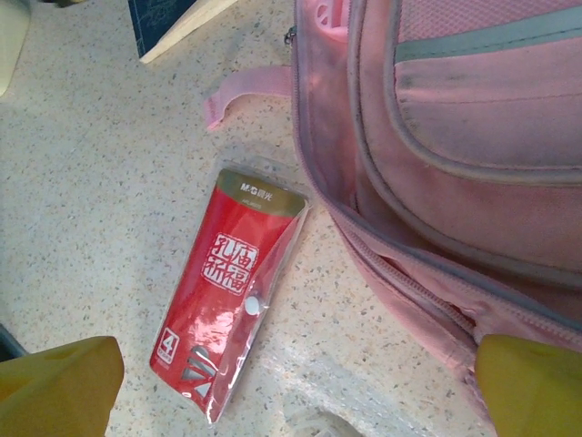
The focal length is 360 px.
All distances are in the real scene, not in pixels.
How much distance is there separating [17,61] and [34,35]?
38 mm

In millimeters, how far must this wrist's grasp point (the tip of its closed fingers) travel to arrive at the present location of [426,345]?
81

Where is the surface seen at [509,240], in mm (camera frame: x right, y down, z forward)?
(81, 7, 131)

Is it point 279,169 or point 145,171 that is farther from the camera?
point 145,171

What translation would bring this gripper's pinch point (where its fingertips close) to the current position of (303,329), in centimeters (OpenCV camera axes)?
(0.6, 3.4, 13.6)

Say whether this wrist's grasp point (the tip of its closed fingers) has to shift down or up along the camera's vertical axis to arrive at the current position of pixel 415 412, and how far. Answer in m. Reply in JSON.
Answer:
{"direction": "down", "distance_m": 0.071}

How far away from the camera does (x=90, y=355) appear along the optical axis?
0.08 m

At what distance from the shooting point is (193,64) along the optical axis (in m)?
0.30

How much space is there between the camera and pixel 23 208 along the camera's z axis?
14.94 inches

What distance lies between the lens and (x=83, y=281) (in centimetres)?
32.5

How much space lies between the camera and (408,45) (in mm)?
150

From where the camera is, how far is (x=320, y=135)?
190 mm

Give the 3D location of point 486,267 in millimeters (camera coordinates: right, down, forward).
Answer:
(75, 17, 136)

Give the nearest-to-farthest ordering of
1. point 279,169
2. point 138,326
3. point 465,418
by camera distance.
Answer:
point 465,418 → point 279,169 → point 138,326

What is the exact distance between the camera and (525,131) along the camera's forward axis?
121mm

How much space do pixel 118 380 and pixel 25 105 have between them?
43.9 centimetres

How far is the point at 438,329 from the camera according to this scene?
0.14 meters

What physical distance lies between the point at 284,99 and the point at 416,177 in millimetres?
137

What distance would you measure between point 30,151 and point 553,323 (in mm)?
474

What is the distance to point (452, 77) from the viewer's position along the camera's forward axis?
137 mm

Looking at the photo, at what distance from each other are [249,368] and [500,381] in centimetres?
18.7

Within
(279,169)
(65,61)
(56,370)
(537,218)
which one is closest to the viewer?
(56,370)

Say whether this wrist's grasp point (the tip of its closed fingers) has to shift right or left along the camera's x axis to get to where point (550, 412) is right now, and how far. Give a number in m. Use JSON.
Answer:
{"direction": "right", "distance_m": 0.048}

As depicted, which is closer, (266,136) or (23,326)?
(266,136)

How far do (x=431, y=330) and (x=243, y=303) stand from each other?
13.0 cm

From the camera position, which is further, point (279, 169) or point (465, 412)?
point (279, 169)

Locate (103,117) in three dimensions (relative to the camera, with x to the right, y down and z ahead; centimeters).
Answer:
(-18.2, -10.0, 34.1)
